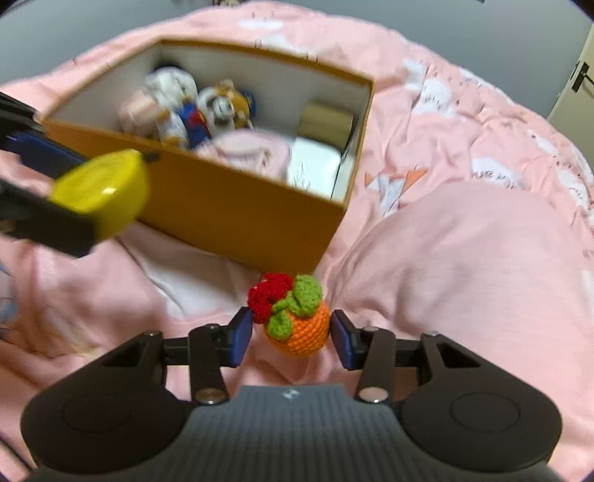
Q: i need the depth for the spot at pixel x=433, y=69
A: approx. 49.9 centimeters
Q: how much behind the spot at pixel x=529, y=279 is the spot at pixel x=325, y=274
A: approx. 14.4 centimeters
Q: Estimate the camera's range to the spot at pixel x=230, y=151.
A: approx. 23.8 centimeters
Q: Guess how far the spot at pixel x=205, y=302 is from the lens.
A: approx. 23.5 centimeters
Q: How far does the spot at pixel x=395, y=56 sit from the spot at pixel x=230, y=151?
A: approx. 44.6 centimeters
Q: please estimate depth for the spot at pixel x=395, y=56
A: approx. 43.3 centimeters
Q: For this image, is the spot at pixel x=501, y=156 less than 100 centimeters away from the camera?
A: yes
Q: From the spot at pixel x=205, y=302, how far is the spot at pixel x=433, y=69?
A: approx. 68.3 centimeters
